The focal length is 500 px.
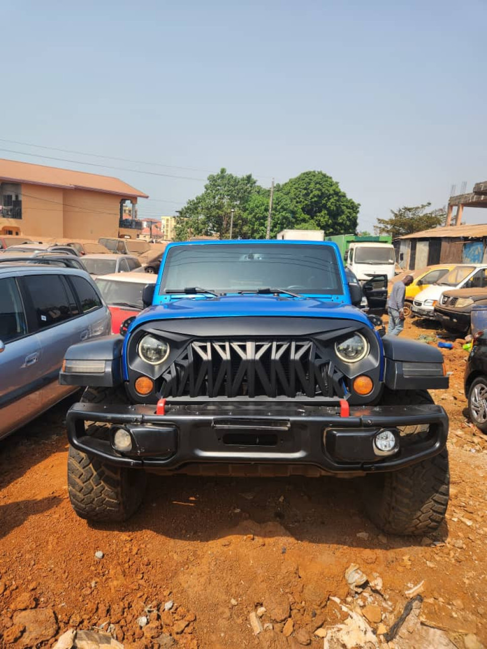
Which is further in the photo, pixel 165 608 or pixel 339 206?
pixel 339 206

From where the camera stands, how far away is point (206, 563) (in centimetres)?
291

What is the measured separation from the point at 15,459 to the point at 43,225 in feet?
129

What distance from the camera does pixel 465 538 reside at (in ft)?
10.7

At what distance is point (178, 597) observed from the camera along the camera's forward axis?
2.65 m

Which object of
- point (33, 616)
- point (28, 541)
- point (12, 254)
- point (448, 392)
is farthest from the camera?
point (12, 254)

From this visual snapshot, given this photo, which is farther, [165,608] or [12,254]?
[12,254]

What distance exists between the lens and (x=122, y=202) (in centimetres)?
4644

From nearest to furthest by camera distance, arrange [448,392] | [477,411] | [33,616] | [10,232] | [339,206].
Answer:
[33,616] → [477,411] → [448,392] → [10,232] → [339,206]

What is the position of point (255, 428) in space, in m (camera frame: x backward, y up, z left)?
(-2.53, -0.53, -0.06)

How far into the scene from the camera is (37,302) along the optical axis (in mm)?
4691

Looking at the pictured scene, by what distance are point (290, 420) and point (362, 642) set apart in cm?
109

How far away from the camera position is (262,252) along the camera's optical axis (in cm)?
423

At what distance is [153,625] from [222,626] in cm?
34

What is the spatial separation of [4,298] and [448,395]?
583 cm

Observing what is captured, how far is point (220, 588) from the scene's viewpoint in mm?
2709

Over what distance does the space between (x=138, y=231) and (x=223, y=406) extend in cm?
4887

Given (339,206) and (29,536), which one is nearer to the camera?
(29,536)

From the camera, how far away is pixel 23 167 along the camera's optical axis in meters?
41.1

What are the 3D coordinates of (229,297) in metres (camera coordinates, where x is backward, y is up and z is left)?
(-3.55, 0.19, 0.10)

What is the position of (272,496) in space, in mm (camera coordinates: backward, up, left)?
(-3691, -1271, -212)

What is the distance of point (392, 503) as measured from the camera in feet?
9.93

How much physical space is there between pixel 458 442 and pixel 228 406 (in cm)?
344
